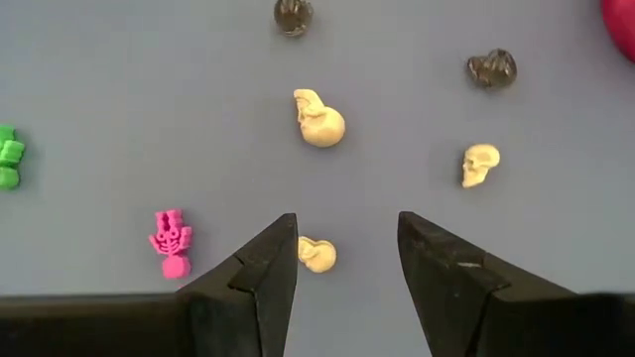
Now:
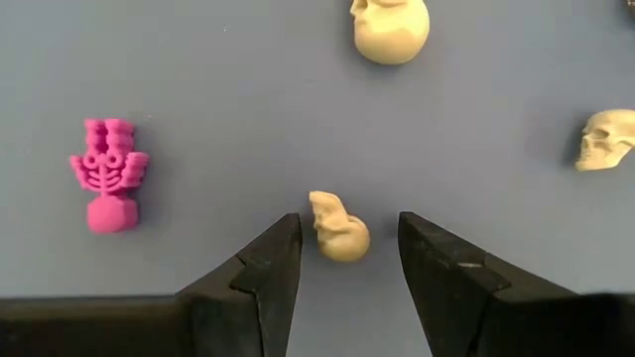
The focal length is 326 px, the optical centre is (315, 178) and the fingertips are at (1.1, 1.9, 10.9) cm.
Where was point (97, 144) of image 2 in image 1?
[163, 226]
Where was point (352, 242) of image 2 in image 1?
[324, 256]
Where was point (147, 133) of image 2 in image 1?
[190, 214]
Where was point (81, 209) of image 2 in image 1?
[158, 266]
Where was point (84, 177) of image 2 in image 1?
[158, 246]
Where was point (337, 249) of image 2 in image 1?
[312, 264]
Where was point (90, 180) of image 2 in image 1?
[162, 248]
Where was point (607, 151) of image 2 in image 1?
[476, 172]
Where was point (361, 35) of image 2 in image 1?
[306, 134]
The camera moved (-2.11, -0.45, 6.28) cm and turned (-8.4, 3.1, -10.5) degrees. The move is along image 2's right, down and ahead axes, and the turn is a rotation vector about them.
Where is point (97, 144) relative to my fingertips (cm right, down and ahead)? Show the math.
In image 1: (163, 226)
Lens distortion: small
Without the rotation = (163, 226) rotated by (8.4, -3.1, 10.5) degrees = (140, 148)
Disparity in x = 140 - 97 = 43 px
Pixels from centre = 140 - 315 = -175 px
Depth = (focal length · move right - pixels from centre · move ahead) / disparity = (326 · (-2.11) - (-175) · 6.28) / 43 = (-687.86 - (-1099)) / 43 = 411.14 / 43 = 9.6 cm
Right of the camera = (x - centre x) · depth / focal length = (97 - 315) · 9.6 / 326 = -6.4 cm
Down from the camera = (y - centre y) · depth / focal length = (144 - 178) · 9.6 / 326 = -1.0 cm
Offset = (right, down, depth) - fingertips = (-6.4, -1.0, 9.6) - (1.1, 1.9, 10.9) = (-7.5, -2.9, -1.3) cm
Between the fingers? no
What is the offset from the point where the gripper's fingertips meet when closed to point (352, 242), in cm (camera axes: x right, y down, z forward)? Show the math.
In image 1: (324, 256)
Lens distortion: small
Without the rotation = (324, 256) rotated by (8.4, -3.1, 10.5) degrees = (297, 206)
Disparity in x = 297 - 352 = -55 px
Pixels from centre = 297 - 315 = -18 px
Depth = (focal length · move right - pixels from centre · move ahead) / disparity = (326 · (-2.11) - (-18) · 6.28) / (-55) = (-687.86 - (-113.04)) / (-55) = -574.82 / (-55) = 10.5 cm
Right of the camera = (x - centre x) · depth / focal length = (352 - 315) · 10.5 / 326 = 1.2 cm
Down from the camera = (y - centre y) · depth / focal length = (242 - 178) · 10.5 / 326 = 2.1 cm
Offset = (right, down, depth) - fingertips = (1.2, 2.1, 10.5) - (1.1, 1.9, 10.9) = (0.1, 0.2, -0.4) cm
Between the fingers? yes
